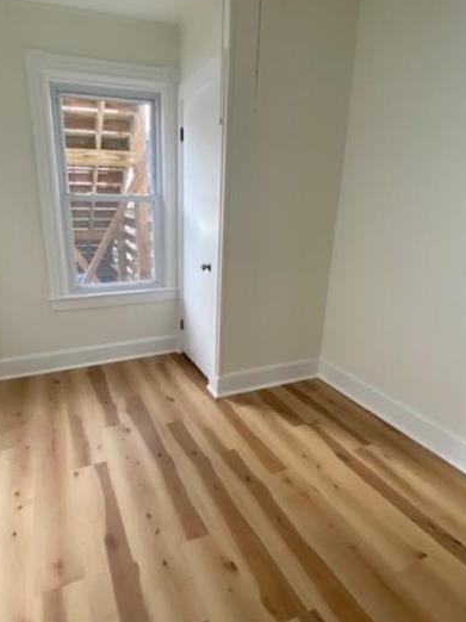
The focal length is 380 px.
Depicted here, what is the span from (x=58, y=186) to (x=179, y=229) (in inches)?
37.5

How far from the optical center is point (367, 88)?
2.41 metres

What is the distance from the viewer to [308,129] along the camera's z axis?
8.03 ft

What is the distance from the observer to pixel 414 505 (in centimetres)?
189

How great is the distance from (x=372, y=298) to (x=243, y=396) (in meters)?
1.08

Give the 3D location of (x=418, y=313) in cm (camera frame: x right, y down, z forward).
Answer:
(104, 1, 230)

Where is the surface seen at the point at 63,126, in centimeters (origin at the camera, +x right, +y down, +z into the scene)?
(-121, -131, 257)

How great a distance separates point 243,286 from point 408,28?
1657 mm

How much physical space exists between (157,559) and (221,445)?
77cm

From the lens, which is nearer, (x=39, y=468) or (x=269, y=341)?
(x=39, y=468)

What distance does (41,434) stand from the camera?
2.15 m

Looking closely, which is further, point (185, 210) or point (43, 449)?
point (185, 210)

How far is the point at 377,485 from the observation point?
1.99 m

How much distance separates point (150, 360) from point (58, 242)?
120 cm

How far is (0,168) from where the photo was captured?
2.39m

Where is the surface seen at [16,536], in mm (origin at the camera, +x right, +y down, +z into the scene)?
(-912, 943, 1509)

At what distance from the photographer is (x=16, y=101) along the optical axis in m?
2.33

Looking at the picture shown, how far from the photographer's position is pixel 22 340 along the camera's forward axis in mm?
2754

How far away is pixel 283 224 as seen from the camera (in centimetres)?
256

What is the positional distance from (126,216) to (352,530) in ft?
8.19

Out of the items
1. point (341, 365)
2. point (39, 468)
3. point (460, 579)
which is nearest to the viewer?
point (460, 579)

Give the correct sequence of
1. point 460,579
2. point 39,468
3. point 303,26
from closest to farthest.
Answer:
point 460,579 < point 39,468 < point 303,26
